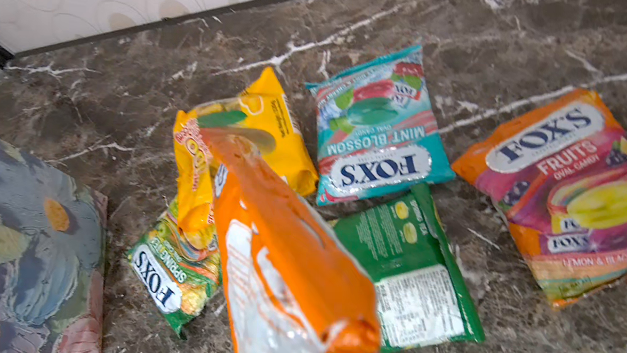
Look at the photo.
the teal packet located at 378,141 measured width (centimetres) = 11.7
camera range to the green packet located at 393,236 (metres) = 0.333
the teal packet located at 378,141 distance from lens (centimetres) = 36.1
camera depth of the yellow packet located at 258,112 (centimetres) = 38.2
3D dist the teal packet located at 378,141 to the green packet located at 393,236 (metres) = 0.093
